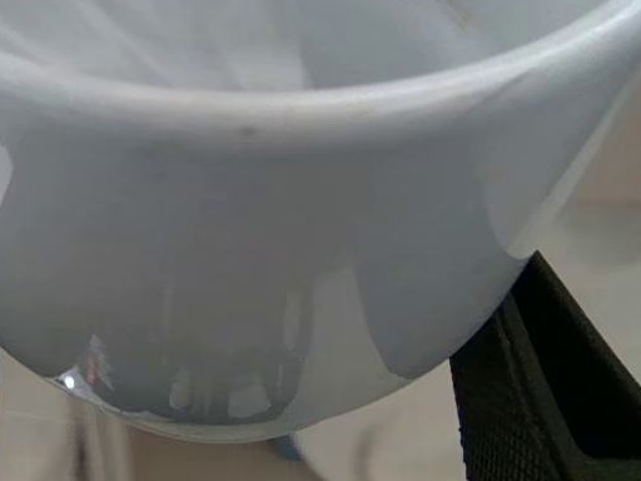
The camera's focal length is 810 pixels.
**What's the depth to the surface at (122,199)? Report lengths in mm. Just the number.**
65

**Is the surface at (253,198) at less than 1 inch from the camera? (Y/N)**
N

